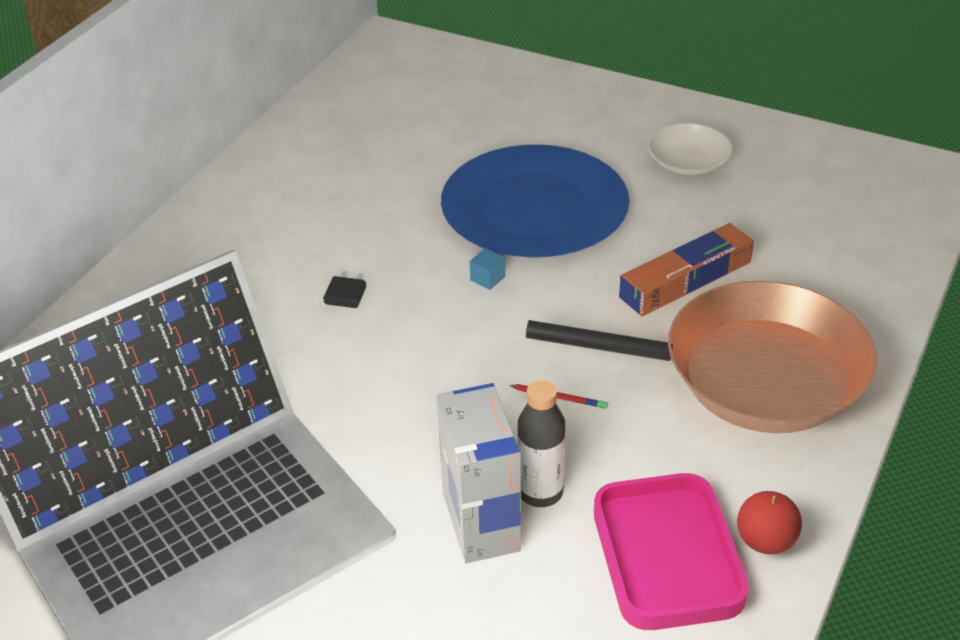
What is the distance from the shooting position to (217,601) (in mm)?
1341

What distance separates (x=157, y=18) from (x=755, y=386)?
89.7 cm

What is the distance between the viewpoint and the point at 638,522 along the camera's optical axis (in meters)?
1.416

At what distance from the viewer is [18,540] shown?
1.394m

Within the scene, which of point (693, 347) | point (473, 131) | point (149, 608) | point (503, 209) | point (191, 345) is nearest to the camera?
point (149, 608)

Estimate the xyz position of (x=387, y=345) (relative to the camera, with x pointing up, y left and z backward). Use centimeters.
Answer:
(-3.1, 11.4, -163.6)

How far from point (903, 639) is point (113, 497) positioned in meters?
1.367

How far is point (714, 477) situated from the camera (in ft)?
4.804

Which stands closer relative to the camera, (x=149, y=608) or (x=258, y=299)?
(x=149, y=608)

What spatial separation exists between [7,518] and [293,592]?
0.312 metres

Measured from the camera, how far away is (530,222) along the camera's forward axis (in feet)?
5.926

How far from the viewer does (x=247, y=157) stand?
6.378 ft

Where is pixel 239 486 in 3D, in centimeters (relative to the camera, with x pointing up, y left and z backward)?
(-18.2, 26.3, -145.3)

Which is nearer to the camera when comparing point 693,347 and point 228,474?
point 228,474

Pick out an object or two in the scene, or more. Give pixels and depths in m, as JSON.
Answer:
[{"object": "bowl", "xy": [689, 148], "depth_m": 1.928}, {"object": "bottle", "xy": [541, 446], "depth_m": 1.374}]

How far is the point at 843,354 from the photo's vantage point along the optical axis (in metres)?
1.591

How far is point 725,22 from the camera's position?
12.151ft

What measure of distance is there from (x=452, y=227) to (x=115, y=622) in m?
0.706
